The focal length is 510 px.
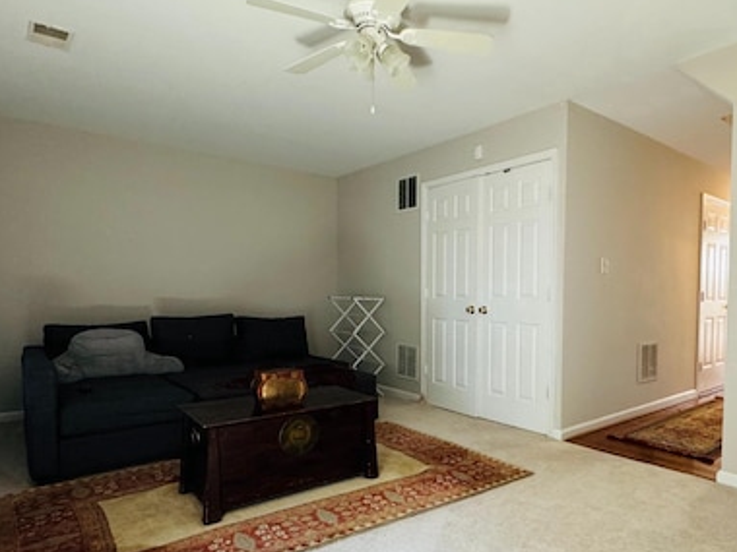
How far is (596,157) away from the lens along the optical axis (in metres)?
3.61

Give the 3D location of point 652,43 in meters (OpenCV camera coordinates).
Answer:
(1.53, -1.24, 2.63)

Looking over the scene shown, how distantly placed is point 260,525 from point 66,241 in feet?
11.2

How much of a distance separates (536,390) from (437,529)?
69.1 inches

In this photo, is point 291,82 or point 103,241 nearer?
point 291,82

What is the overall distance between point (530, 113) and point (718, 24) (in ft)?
4.77

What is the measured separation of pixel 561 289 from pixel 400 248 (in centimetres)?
196

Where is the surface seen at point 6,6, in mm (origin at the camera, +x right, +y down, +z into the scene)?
(-1656, -1247, 2833)

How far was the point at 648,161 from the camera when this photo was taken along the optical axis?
3.95 m

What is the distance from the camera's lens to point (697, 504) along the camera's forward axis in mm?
2206

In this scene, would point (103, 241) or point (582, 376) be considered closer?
point (582, 376)

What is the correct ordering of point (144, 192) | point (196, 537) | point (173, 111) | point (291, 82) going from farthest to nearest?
point (144, 192), point (173, 111), point (291, 82), point (196, 537)

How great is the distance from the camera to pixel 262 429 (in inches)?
97.4

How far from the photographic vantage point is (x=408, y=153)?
495 cm

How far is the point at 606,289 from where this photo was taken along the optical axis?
11.9 feet

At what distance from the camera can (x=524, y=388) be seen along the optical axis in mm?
3679

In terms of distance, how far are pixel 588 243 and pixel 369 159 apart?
8.10 ft

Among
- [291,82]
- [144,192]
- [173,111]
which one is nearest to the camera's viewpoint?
[291,82]

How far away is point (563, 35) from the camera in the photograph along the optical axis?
263 cm

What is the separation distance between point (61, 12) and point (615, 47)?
2.78 metres

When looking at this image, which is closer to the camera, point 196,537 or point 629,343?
point 196,537

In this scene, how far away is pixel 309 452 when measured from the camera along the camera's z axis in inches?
102

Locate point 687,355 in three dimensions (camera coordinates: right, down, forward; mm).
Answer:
(2994, 741, 4308)
